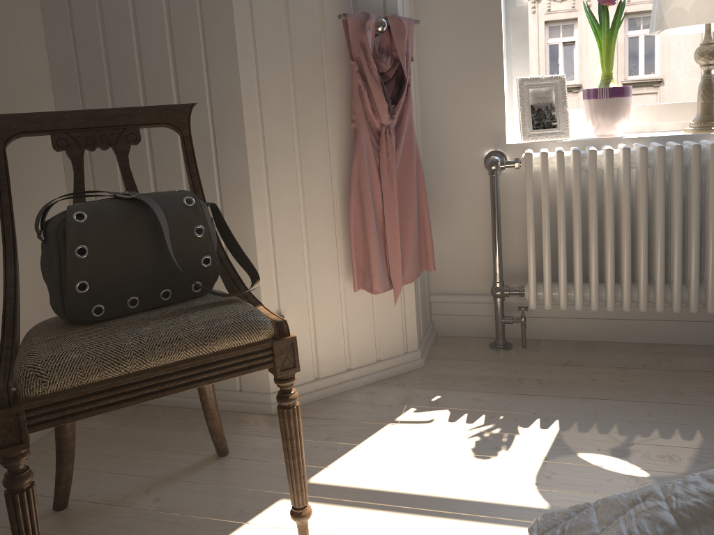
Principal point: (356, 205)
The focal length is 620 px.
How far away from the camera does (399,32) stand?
182 centimetres

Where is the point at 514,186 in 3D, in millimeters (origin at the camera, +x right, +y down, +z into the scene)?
(546, -67, 2125)

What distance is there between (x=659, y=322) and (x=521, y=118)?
823 mm

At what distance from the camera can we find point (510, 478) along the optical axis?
139 centimetres

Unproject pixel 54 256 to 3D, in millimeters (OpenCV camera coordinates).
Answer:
(-552, 92, 1120)

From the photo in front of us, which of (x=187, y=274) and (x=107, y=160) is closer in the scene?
(x=187, y=274)

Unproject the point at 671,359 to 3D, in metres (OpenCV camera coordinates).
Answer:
(0.99, 0.49, 1.94)

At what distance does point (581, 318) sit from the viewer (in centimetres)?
213

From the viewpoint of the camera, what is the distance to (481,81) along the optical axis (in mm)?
2098

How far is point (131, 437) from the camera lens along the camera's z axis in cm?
169

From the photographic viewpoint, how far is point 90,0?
173 cm

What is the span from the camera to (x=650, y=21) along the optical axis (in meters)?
2.01

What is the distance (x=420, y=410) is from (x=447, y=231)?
70 cm

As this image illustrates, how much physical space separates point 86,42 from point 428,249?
1186mm

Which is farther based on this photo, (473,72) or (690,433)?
(473,72)

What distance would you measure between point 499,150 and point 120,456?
1.49 meters

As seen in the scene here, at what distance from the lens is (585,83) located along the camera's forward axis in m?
2.24

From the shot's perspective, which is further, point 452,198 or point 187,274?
point 452,198

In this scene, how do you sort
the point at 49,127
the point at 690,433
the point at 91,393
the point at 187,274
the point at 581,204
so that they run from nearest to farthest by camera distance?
1. the point at 91,393
2. the point at 187,274
3. the point at 49,127
4. the point at 690,433
5. the point at 581,204

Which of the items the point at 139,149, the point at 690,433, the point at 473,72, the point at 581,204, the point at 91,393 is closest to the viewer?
the point at 91,393

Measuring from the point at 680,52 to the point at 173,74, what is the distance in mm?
1701

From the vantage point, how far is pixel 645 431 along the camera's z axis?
154 cm

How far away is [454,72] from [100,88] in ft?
3.72
